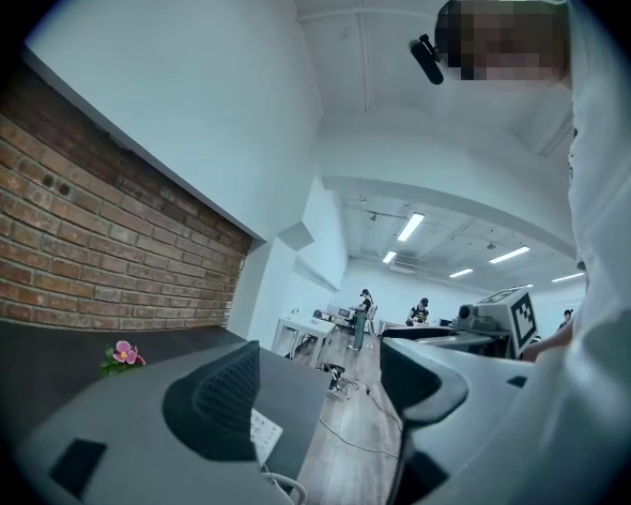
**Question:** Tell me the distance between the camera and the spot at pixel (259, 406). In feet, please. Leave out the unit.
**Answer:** 1.2

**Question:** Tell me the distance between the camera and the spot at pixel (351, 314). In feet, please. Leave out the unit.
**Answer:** 12.2

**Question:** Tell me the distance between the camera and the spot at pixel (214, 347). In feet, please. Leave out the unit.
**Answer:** 2.1

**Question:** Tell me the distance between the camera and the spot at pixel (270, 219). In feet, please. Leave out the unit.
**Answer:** 3.7

